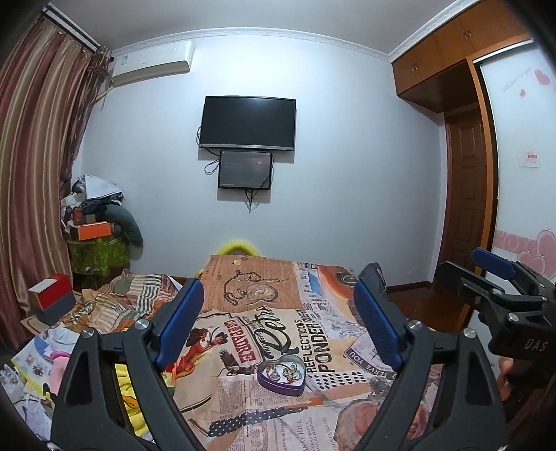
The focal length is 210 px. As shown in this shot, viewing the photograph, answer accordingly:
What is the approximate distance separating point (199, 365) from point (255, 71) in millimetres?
1970

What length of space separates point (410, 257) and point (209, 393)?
87.51 inches

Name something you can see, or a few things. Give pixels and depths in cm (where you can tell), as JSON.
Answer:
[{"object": "purple heart-shaped tin", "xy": [282, 375], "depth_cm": 35.1}, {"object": "chain necklace", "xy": [227, 294]}, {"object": "printed newspaper-style cloth", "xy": [313, 333], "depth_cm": 51.3}, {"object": "red box", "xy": [52, 295]}]

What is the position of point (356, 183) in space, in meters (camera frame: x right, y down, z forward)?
(0.663, -0.350, 1.730)

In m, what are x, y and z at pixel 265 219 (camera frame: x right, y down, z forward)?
(-0.109, -0.036, 1.690)

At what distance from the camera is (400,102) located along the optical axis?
1.664 metres

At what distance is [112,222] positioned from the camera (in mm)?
1256

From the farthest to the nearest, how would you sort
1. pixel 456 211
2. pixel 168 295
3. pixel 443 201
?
pixel 443 201 > pixel 456 211 > pixel 168 295

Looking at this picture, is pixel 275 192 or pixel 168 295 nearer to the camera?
pixel 168 295

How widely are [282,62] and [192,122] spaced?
948 millimetres

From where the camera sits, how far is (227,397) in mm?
315

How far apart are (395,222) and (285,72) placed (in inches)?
67.59

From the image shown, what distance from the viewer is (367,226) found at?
70.99 inches

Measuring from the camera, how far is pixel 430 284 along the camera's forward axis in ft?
6.367

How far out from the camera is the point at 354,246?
5.968 feet

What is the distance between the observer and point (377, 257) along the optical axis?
1.869 m

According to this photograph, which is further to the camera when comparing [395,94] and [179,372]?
[395,94]

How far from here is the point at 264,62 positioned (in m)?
1.478
